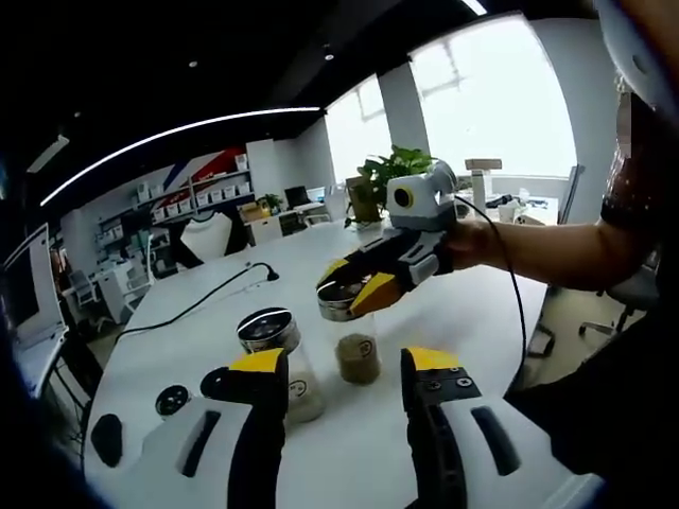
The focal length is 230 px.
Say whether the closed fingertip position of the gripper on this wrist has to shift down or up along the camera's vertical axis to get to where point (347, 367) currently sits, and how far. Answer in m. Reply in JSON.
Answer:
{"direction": "down", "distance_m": 0.077}

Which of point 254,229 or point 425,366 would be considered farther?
point 254,229

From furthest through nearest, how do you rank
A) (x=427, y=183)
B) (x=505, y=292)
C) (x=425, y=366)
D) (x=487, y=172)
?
(x=487, y=172), (x=505, y=292), (x=427, y=183), (x=425, y=366)

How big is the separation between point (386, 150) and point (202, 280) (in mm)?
3080

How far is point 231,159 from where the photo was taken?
14.676 ft

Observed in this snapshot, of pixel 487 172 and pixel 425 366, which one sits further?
pixel 487 172

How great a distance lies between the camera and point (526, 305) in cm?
27.7

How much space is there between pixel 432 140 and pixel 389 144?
0.761 m

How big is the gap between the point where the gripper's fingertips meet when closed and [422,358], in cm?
5.0

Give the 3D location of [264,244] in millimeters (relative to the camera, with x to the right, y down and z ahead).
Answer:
(-443, -43, 1152)

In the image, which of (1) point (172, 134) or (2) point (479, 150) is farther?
(1) point (172, 134)

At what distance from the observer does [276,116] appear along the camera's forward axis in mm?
4147

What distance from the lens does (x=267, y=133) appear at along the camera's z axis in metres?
4.731

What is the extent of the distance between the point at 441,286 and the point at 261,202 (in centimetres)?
323.1

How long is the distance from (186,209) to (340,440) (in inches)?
208.60

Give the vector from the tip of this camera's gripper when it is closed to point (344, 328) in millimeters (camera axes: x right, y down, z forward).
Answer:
(0, 22, 80)

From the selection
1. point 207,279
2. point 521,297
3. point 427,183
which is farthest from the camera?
point 207,279

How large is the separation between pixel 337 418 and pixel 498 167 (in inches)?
74.55

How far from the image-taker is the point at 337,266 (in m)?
0.250

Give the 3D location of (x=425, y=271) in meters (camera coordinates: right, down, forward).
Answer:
(0.076, 0.019, 0.203)

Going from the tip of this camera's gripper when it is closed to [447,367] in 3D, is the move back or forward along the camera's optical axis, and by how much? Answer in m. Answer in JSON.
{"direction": "back", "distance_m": 0.042}

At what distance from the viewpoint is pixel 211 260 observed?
1059 mm

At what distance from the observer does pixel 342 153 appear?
155.57 inches

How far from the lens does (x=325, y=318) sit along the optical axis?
210 mm

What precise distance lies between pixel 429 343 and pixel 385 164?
0.855 m

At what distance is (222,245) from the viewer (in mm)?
1116

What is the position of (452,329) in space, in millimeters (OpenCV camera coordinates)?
(157, 114, 291)
